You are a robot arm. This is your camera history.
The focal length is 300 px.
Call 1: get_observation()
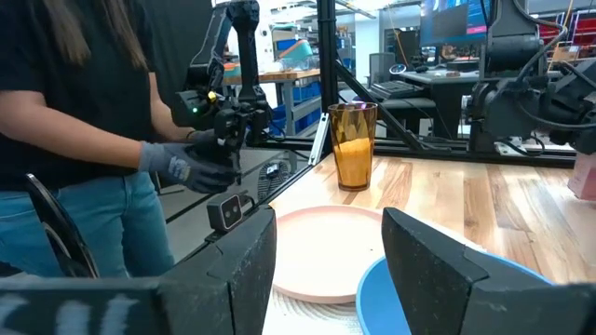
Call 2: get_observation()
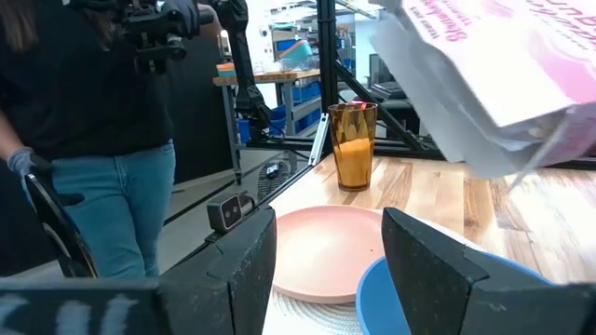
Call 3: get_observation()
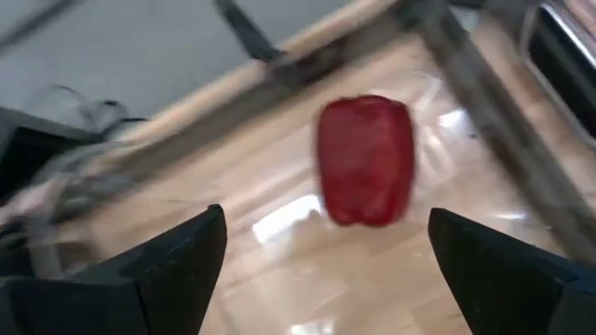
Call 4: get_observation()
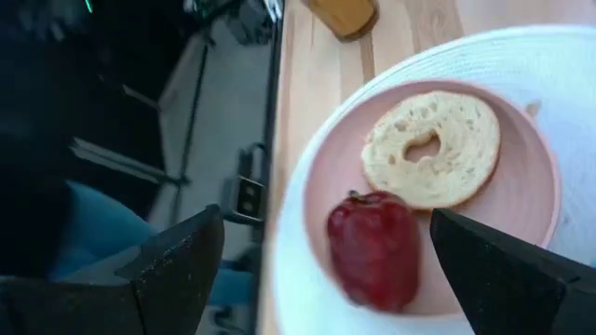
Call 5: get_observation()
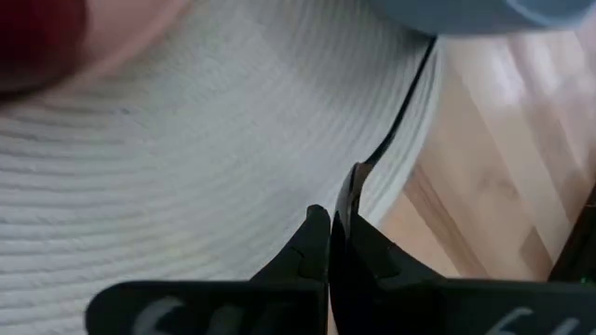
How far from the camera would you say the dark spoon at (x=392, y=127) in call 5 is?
The camera is 17.7 cm from the dark spoon at (x=392, y=127) in call 5.

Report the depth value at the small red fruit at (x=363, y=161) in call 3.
Depth: 18.4 cm.

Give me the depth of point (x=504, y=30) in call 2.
19.4 cm, roughly.

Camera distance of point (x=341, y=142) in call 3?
Depth: 18.6 cm.

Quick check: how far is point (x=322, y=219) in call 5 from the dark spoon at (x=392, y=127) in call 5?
About 10.5 cm.

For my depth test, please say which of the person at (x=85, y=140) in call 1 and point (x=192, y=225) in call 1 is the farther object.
Looks like point (x=192, y=225) in call 1.

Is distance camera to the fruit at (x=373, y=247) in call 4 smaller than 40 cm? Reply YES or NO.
YES.

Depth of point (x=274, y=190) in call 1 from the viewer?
Somewhere near 63.3 cm.

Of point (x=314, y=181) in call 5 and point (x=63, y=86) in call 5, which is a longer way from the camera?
Probably point (x=314, y=181) in call 5.

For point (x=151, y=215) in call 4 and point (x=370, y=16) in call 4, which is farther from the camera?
I'd go with point (x=151, y=215) in call 4.

